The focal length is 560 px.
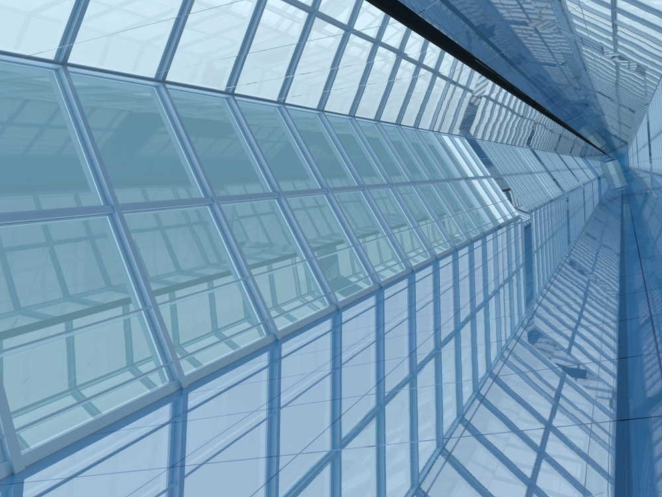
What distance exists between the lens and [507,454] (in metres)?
3.01

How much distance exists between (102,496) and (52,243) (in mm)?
55487

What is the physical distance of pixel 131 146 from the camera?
5069 cm

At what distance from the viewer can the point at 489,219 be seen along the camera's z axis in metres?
23.1

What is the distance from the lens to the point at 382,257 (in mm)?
33964

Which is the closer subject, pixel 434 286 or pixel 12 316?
pixel 434 286

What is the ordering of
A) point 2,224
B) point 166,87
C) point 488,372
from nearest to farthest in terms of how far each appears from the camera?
point 488,372, point 2,224, point 166,87

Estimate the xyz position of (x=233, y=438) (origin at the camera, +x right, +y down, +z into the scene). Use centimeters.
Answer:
(-68, 126, 458)

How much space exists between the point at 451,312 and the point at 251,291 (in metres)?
3.25

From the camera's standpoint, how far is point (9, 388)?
181ft

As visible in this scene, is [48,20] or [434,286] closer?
[48,20]

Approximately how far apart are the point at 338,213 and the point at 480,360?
821 centimetres

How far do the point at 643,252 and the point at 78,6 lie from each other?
7396 millimetres

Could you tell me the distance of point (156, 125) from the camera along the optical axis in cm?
4940

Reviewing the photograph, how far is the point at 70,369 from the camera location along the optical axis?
177 ft

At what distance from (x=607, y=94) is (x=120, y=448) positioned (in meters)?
22.9

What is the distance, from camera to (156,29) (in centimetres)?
638

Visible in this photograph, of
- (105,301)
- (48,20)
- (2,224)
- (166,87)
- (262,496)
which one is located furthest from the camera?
(105,301)

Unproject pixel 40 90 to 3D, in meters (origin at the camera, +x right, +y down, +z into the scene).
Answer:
(-28.44, -14.91, 53.25)

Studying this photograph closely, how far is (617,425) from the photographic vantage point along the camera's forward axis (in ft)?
9.70

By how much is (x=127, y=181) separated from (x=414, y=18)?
4803 centimetres

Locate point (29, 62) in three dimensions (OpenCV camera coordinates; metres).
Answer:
(-4.14, -2.46, 7.36)

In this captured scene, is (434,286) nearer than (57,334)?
No
